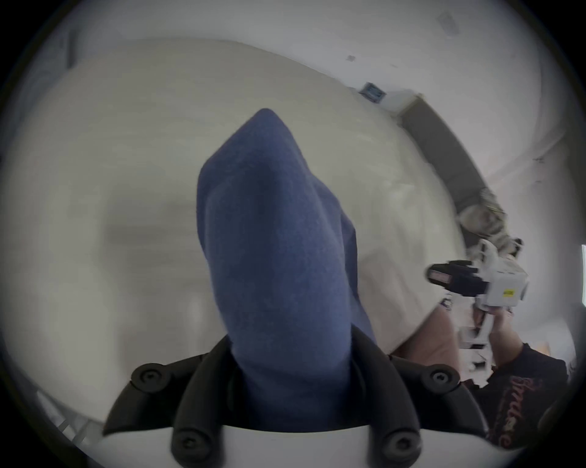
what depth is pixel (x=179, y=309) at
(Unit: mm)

~134 mm

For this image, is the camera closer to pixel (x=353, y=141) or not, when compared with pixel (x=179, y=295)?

no

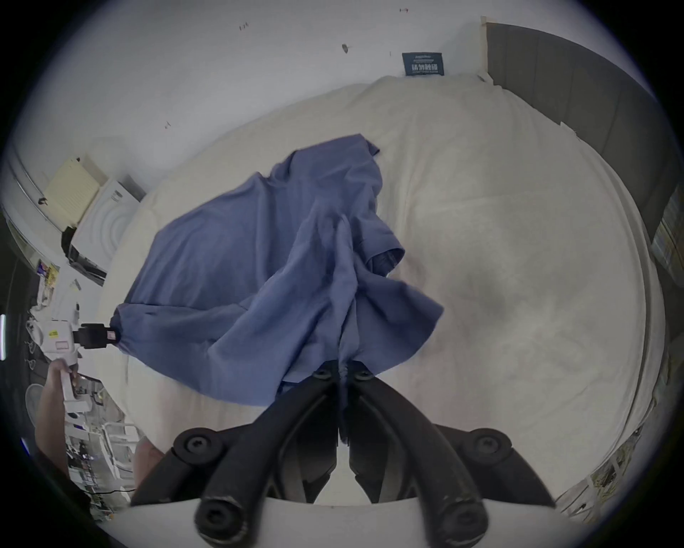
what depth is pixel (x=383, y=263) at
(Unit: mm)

~194 mm

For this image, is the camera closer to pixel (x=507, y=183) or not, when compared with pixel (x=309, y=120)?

yes

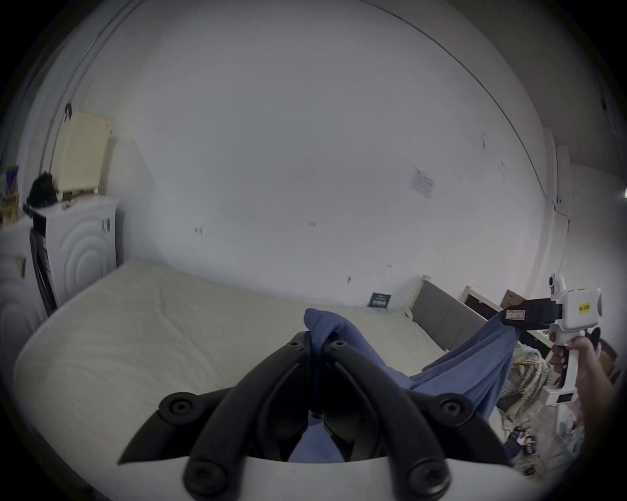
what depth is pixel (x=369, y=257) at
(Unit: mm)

~1192 mm

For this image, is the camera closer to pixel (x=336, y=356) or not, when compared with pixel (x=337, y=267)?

yes

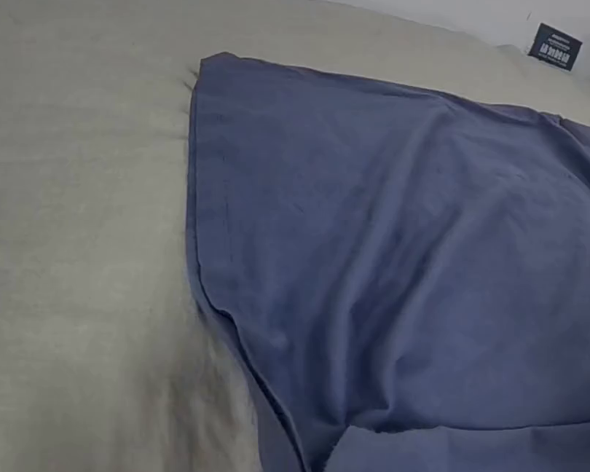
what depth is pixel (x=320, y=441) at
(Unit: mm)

~158 mm

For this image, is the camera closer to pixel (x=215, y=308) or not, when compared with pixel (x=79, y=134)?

yes

